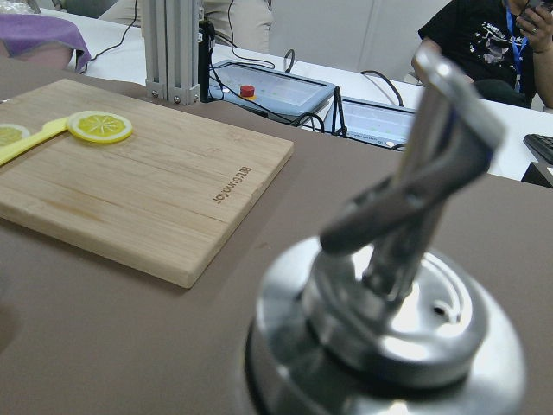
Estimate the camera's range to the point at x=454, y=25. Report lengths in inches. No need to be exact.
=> 61 inches
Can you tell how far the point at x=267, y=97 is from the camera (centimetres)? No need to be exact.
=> 81 centimetres
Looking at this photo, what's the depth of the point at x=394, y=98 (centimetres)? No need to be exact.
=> 99 centimetres
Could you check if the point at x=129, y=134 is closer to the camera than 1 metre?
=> yes
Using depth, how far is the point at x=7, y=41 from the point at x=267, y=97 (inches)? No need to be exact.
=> 19 inches
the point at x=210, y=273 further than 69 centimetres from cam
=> no
